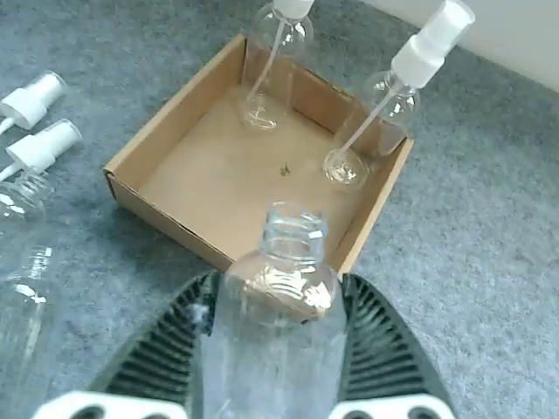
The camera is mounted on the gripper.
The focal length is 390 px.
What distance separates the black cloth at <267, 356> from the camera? I can't answer that: there isn't a black cloth in the photo.
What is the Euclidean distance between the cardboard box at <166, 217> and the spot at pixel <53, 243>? Around 77 millimeters, point to point.
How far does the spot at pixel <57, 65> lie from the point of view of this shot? Estimated at 295 millimeters.
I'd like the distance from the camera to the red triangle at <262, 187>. I don't see the red triangle anywhere in the frame.
